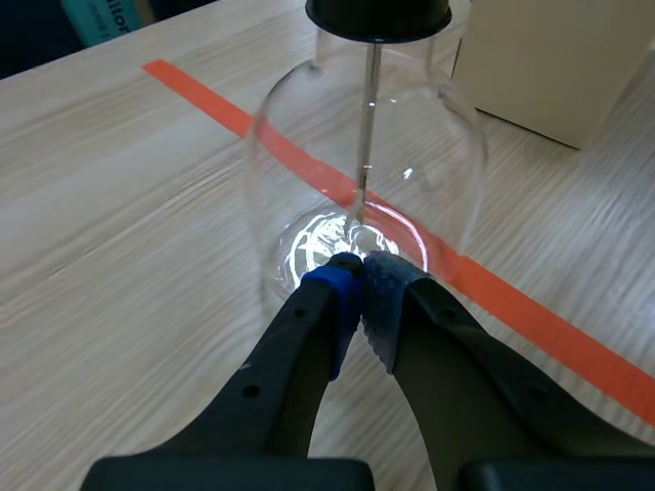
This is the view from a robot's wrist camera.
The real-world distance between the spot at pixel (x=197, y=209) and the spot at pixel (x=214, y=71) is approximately 14.9 cm.
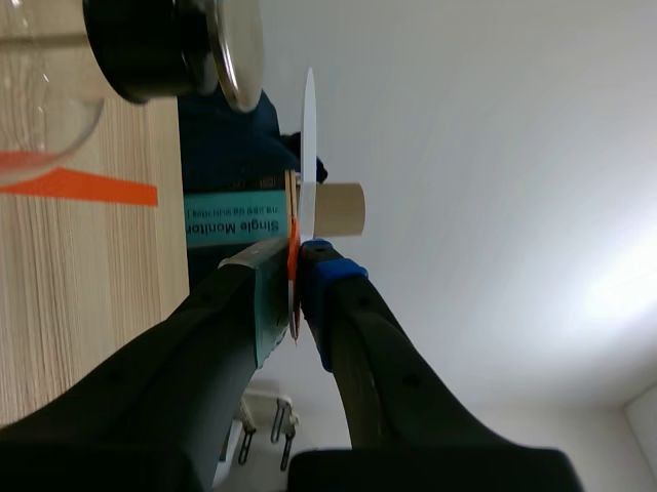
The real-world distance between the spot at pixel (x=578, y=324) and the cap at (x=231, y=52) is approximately 189.1 cm.
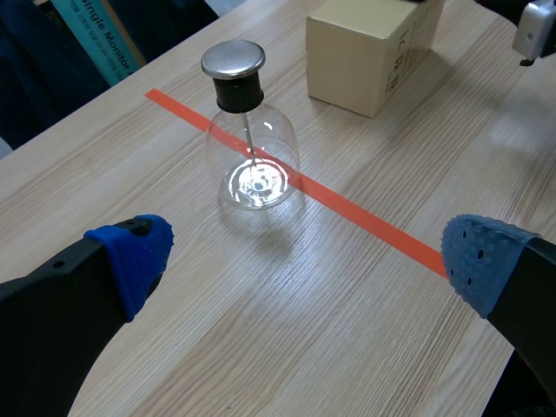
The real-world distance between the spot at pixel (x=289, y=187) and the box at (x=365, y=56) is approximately 16.3 cm.
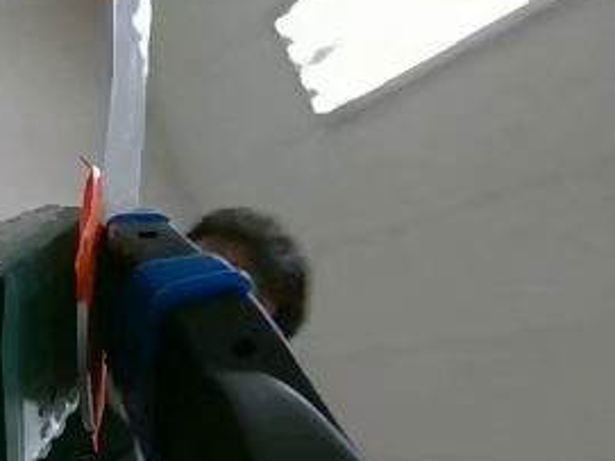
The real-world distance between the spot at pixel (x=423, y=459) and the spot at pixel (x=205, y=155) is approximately 101.8 cm.
